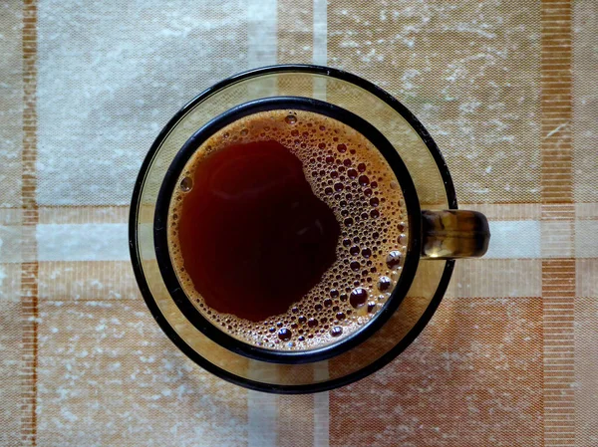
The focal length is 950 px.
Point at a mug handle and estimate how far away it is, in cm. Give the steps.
Pixel: (453, 234)
Edges: (422, 234), (489, 234)
Apparent size = 489 − 422 = 67 px
True size ≈ 2.3 cm
Distance from the camera = focal length × true size / apparent size = 950 × 2.3 / 67 = 32.6 cm
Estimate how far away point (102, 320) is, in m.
0.380
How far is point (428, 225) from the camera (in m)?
0.326
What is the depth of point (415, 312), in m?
0.347
